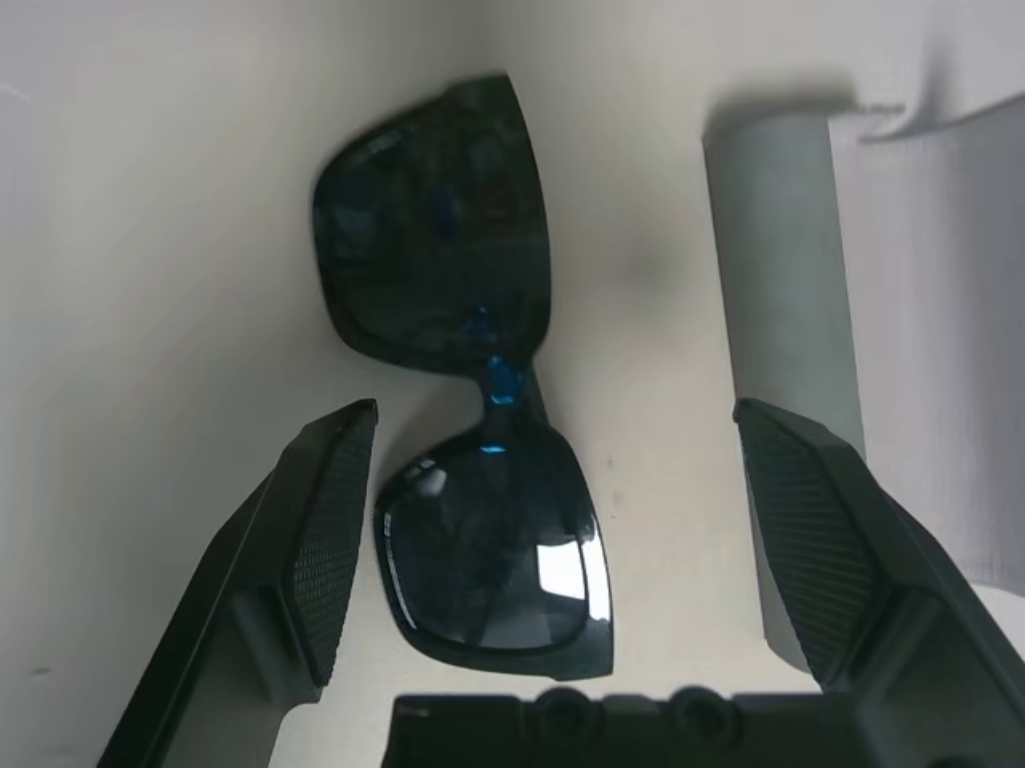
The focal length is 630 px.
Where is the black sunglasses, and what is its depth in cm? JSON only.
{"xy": [466, 370], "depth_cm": 15.6}
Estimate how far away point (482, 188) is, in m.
0.153
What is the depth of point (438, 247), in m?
0.154
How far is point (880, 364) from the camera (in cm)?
21.0
